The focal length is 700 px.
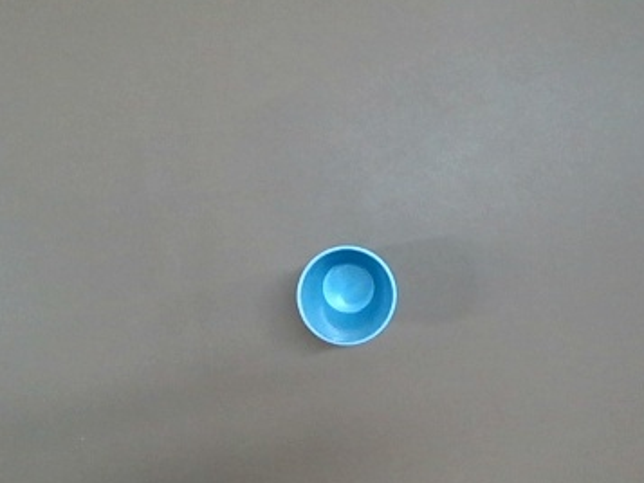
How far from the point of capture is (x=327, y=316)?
637 mm

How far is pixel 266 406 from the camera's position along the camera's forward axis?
0.659 meters

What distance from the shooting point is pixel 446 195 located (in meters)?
0.647

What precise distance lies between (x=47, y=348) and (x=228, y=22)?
34.9 cm

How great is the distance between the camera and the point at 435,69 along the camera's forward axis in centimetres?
64.6

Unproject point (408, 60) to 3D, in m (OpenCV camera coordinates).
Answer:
(0.080, -0.165, 0.648)

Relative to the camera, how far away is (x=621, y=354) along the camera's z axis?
63.3 centimetres

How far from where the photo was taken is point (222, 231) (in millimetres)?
662

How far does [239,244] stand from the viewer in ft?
2.170

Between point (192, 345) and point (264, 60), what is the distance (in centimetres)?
27.3

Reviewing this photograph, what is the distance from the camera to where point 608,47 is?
2.077 feet

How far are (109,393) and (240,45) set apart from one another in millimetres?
349

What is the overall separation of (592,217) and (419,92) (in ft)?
0.646

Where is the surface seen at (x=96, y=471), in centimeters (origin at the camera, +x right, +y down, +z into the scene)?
(-21.7, 22.2, 67.0)

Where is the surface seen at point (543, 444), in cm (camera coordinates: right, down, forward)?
(21.1, 19.3, 63.8)

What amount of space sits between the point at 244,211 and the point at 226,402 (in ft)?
0.597

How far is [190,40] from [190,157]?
0.106m

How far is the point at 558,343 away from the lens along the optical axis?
63.8 cm
